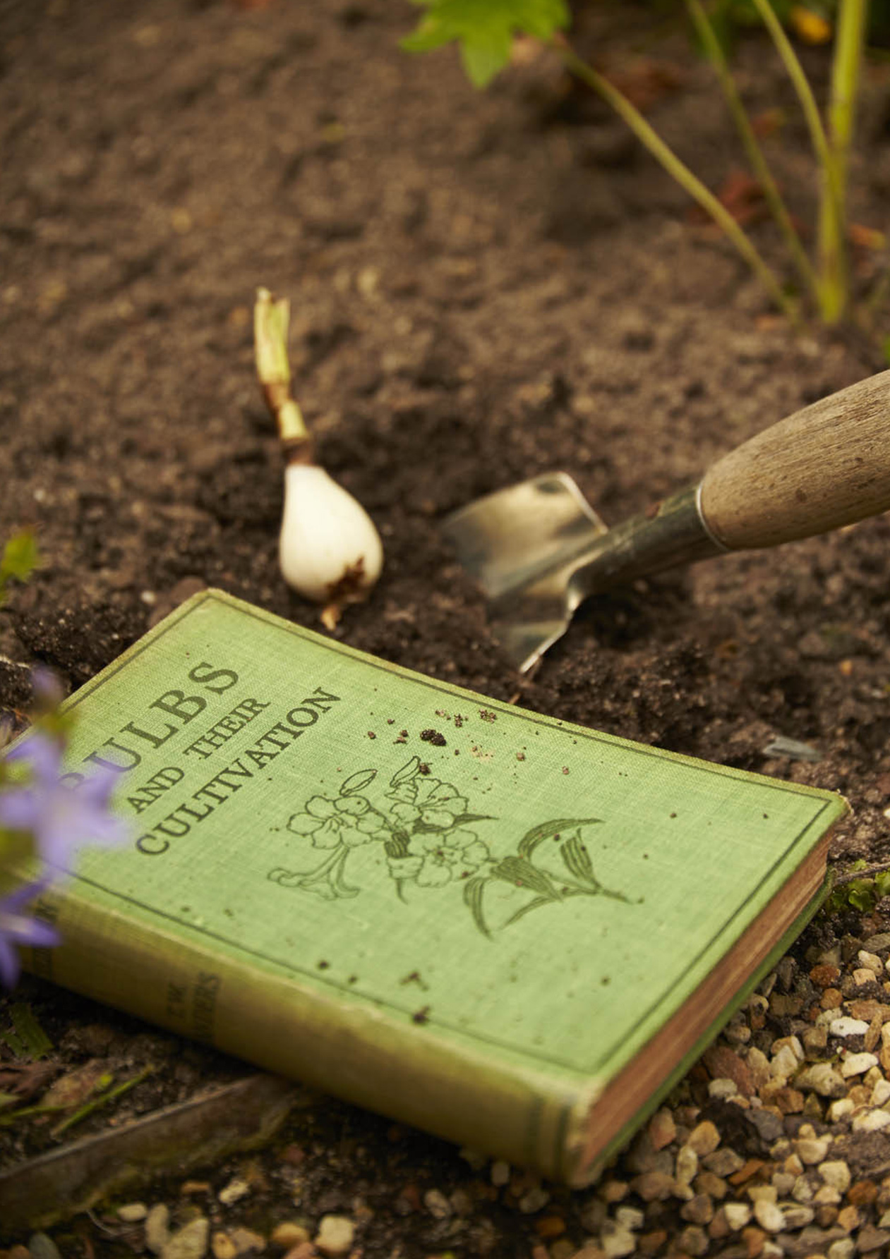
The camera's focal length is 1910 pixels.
Q1. Would you mind estimating how wide the plant stem @ (680, 173) is, in mm? Digits only.
A1. 5

Q2. Can you estimate how wide the flower bulb @ (327, 540) actually is, in mm? Digits only.
A2. 28

Q3. How far from the camera would you say the plant stem @ (680, 173) is, in mm? Digits only.
A3. 646

